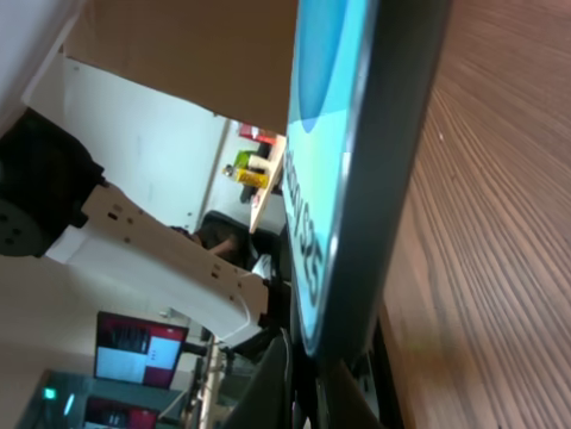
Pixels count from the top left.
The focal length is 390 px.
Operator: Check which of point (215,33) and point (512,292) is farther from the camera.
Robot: That's point (215,33).
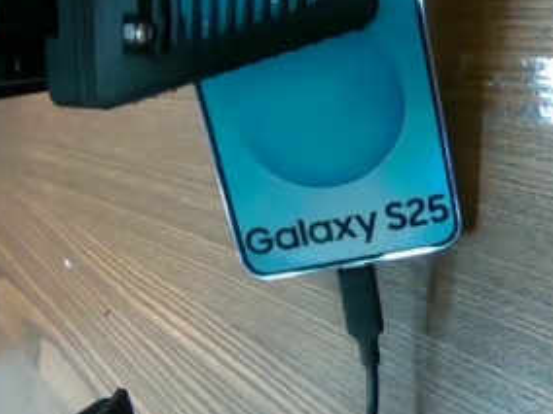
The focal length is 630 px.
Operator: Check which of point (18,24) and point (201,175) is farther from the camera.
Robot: That's point (201,175).
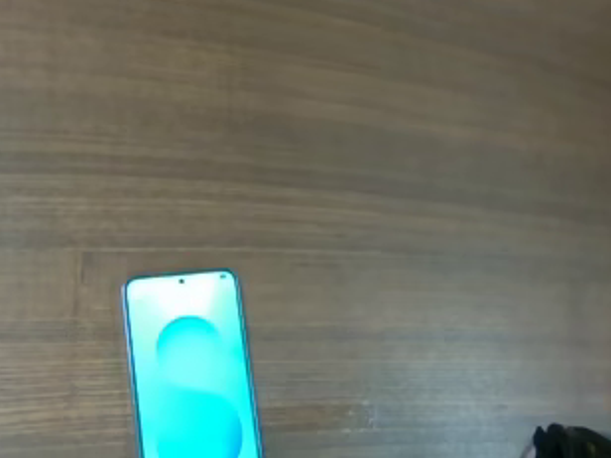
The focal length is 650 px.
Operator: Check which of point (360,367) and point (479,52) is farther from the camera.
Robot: That's point (479,52).
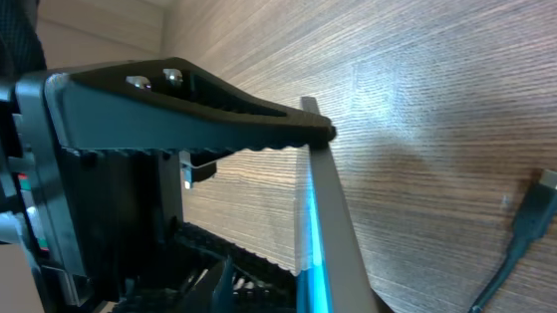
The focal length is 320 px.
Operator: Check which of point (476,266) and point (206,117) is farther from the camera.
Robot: That's point (476,266).
